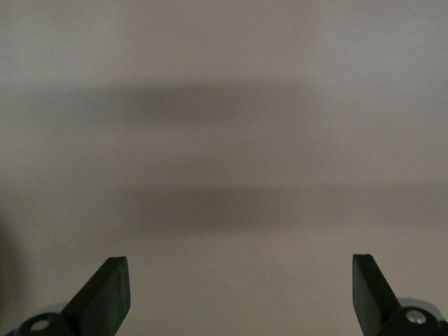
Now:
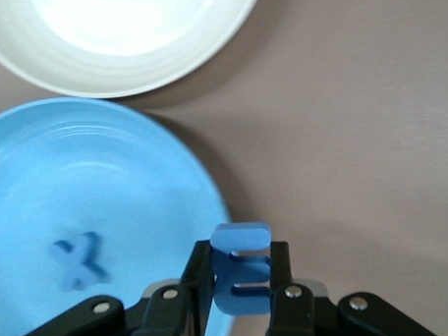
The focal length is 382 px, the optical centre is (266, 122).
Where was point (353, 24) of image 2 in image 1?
[48, 54]
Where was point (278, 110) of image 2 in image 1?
[12, 136]
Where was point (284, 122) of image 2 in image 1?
[19, 144]
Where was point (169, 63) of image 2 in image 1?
out of view
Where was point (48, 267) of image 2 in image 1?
out of view
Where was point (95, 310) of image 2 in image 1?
on the gripper
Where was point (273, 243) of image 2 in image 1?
on the gripper
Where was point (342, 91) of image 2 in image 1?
[55, 111]
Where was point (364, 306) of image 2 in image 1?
on the gripper
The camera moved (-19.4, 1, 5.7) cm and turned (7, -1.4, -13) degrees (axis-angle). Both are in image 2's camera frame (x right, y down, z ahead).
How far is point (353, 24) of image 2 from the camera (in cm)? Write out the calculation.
Match in image 1: (48, 54)
Lens distortion: small
Without the rotation = (48, 54) rotated by (-7, 1.4, 13) degrees = (79, 57)
Disparity in x = 79 - 353 = -274 px
Pixels from centre = 79 - 266 = -187 px
Depth = (focal length * move right - pixels from centre * move ahead) / disparity = (382 * (-19.4) - (-187) * 5.7) / (-274) = (-7410.8 - (-1065.9)) / (-274) = -6344.9 / (-274) = 23.2 cm
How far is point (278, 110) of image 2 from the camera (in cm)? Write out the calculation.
Match in image 1: (12, 136)
Lens distortion: small
Without the rotation = (12, 136) rotated by (-7, 1.4, 13) degrees = (23, 126)
Disparity in x = 23 - 278 = -255 px
Pixels from centre = 23 - 266 = -243 px
Depth = (focal length * move right - pixels from centre * move ahead) / disparity = (382 * (-19.4) - (-243) * 5.7) / (-255) = (-7410.8 - (-1385.1)) / (-255) = -6025.7 / (-255) = 23.6 cm
